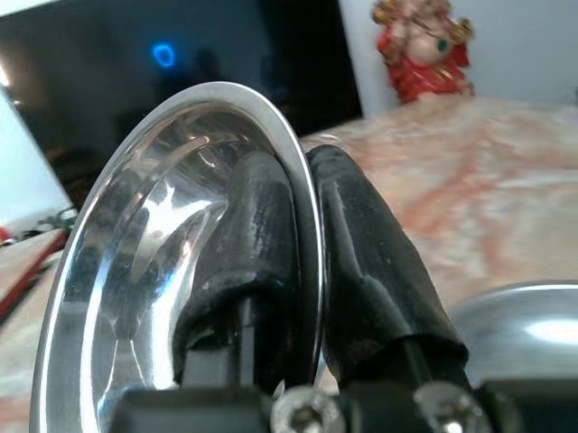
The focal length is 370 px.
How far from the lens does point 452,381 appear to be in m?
0.064

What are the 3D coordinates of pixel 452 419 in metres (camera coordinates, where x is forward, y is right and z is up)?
(0.053, 0.024, -0.030)

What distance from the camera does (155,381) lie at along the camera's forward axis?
15.1 centimetres

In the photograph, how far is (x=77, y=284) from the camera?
0.166 metres

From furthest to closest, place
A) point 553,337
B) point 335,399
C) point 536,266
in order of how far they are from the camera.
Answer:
1. point 536,266
2. point 553,337
3. point 335,399

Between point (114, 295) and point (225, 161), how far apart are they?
0.084m

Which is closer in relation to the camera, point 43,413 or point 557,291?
point 43,413

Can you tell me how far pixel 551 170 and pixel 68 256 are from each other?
1.800 ft

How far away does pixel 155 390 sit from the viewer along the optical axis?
55 millimetres

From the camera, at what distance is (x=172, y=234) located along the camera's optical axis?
16.7 cm

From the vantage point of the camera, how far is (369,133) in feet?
3.270

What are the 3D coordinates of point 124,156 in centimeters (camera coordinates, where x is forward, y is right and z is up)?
(16.4, -7.3, 2.5)

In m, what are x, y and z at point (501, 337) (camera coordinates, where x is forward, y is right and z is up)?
(0.236, 0.140, -0.082)

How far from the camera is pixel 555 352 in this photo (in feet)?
0.725

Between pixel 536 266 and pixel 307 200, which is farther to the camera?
pixel 536 266

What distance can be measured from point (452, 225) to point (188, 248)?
35.1 cm

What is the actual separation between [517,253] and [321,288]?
357 mm

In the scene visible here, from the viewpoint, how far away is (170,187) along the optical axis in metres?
0.164

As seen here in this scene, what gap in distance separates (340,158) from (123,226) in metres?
0.128

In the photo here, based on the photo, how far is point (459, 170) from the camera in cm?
55.1

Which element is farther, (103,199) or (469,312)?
(469,312)

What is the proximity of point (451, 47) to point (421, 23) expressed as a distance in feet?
0.390

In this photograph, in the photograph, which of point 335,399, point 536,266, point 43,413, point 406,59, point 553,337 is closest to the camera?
point 335,399
